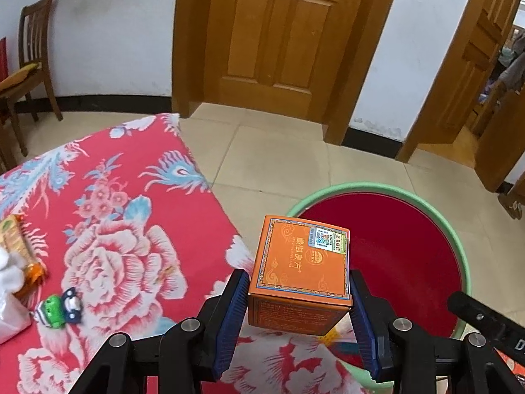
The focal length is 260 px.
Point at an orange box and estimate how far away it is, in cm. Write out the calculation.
Position in the image: (301, 266)
Edges: (253, 270), (350, 282)
Size in pixels = sqrt((350 - 253)^2 + (282 - 270)^2) = 98 px
Physical size: about 4.3 cm
Distance = focal length * physical size / size in pixels = 260 * 4.3 / 98 = 11.4 cm
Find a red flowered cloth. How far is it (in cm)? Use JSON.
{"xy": [110, 258], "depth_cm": 16.7}
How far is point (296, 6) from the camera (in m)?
1.010
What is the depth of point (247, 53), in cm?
121.4
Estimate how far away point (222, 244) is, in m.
0.205
